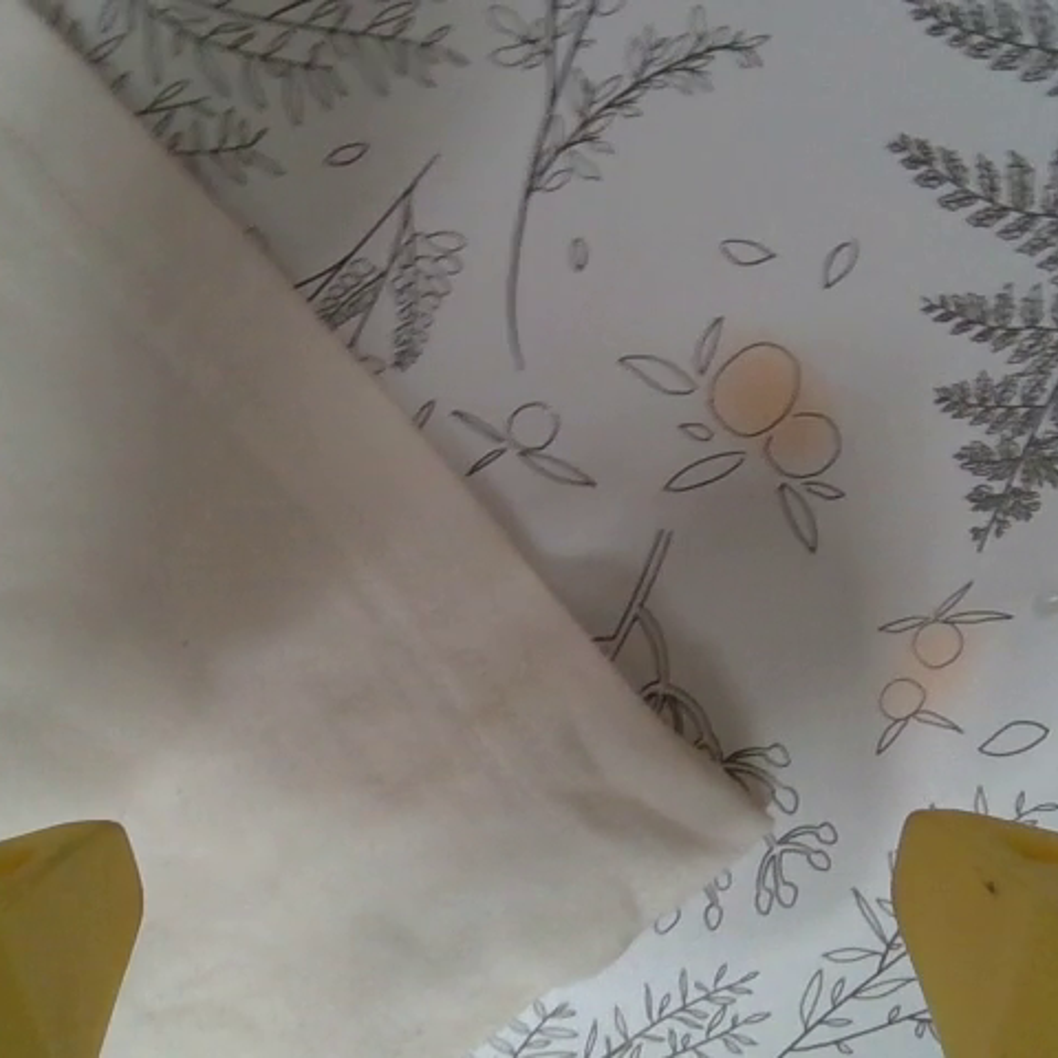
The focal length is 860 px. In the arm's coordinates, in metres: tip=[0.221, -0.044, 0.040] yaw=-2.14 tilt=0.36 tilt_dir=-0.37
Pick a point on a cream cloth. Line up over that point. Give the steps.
Cream cloth: at (135, 567)
Where the gripper would land: (529, 761)
Error right in the image ≈ -0.056 m
Error up in the image ≈ 0.028 m
Image right, in the arm's axes = (cos(yaw), sin(yaw)) = (cos(-2.14), sin(-2.14)) = (-0.539, -0.842)
Image up, in the arm's axes = (-sin(yaw), cos(yaw)) = (0.842, -0.539)
Move = error right * image right + error up * image up = -0.056 * (-0.539, -0.842) + 0.028 * (0.842, -0.539) = (0.054, 0.032) m
New position = tip + move = (0.221, -0.044) + (0.054, 0.032) = (0.275, -0.012) m
Distance to move = sqrt(0.054^2 + 0.032^2) = 0.063 m
Lined up before moving (within 0.02 m)? 0.063 >= 0.02, so no
